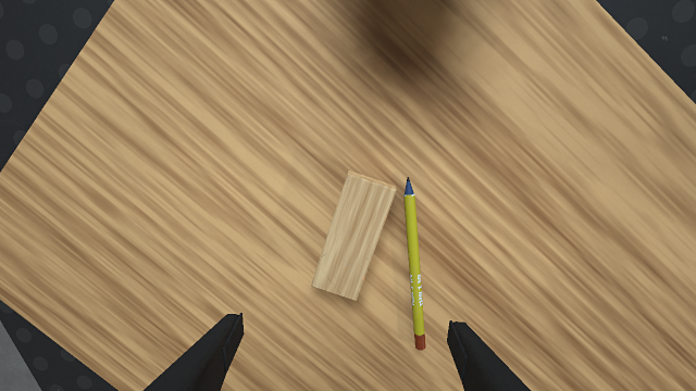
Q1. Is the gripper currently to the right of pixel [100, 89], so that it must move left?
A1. yes

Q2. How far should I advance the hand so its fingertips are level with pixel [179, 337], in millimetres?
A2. 104 millimetres

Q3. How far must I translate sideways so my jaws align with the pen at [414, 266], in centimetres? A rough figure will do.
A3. right: 5 centimetres

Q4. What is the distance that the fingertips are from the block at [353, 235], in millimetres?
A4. 90 millimetres

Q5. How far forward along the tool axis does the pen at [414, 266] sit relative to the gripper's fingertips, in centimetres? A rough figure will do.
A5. 10 centimetres

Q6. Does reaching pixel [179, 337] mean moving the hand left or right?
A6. left

